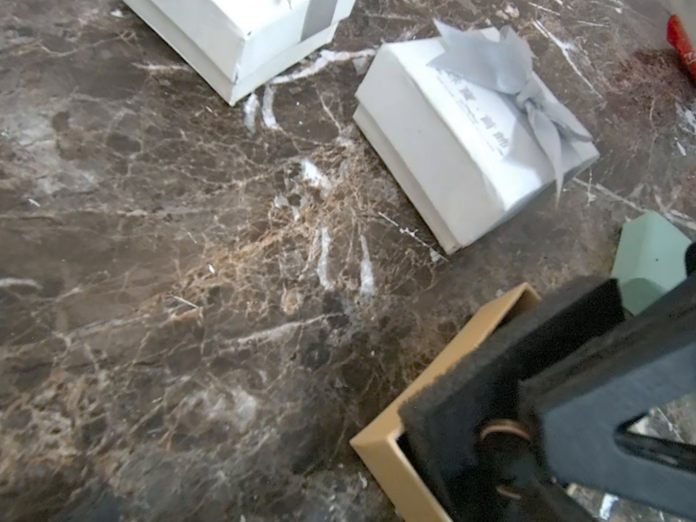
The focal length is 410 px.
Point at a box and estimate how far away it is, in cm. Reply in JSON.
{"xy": [446, 131], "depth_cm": 14.5}
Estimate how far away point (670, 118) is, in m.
0.296
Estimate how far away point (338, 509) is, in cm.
11.7
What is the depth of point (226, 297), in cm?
13.1
